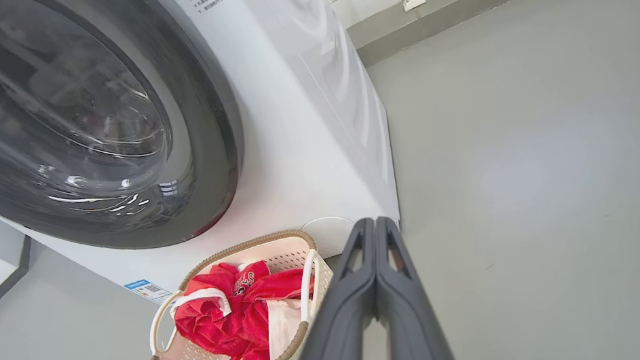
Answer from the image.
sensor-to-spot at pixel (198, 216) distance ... 539 millimeters
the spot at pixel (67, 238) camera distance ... 605 millimeters
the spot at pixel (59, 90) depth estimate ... 485 millimeters
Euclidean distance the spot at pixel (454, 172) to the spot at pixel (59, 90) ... 671 millimeters
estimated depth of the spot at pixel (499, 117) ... 732 millimeters
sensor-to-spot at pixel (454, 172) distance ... 691 millimeters
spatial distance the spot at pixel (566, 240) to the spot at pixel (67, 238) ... 820 millimeters
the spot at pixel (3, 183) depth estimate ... 557 millimeters
